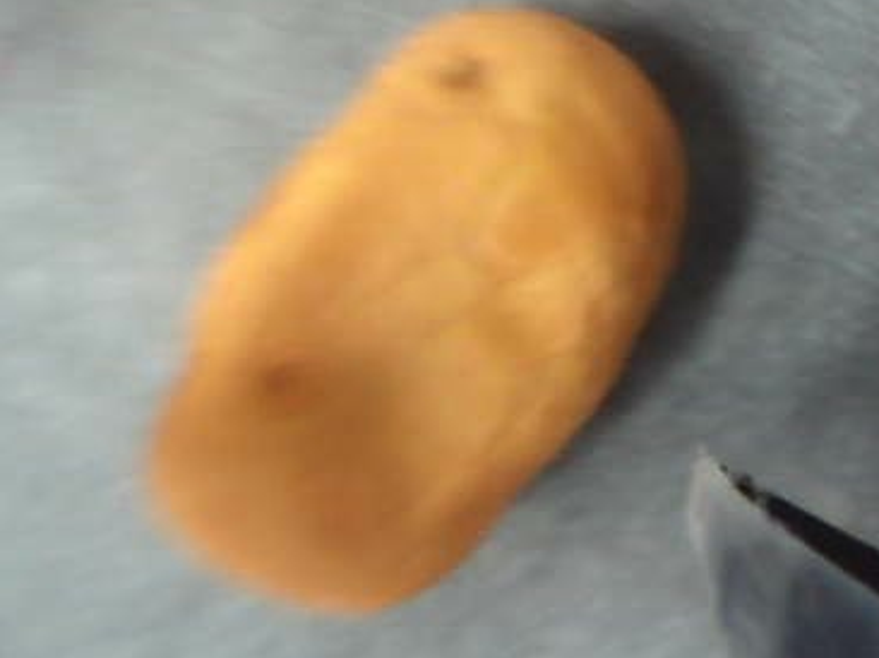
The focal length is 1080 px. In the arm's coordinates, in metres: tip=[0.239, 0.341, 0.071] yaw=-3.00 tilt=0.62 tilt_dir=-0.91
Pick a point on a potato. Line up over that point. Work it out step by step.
Potato: at (433, 294)
Going straight down, the gripper lands at: (360, 485)
Error right in the picture ≈ 0.010 m
Error up in the picture ≈ 0.024 m
Picture right, in the arm's axes = (cos(yaw), sin(yaw)) = (cos(-3.00), sin(-3.00)) = (-0.990, -0.141)
Picture up, in the arm's axes = (-sin(yaw), cos(yaw)) = (0.141, -0.990)
Move = error right · picture right + error up · picture up = 0.010 · (-0.990, -0.141) + 0.024 · (0.141, -0.990) = (-0.007, -0.025) m
Target = tip + move = (0.239, 0.341) + (-0.007, -0.025) = (0.232, 0.316) m
Length of the move = √((-0.007)² + (-0.025)²) = 0.026 m
Lined up to begin with (within 0.02 m)? 0.026 ≥ 0.02, so no
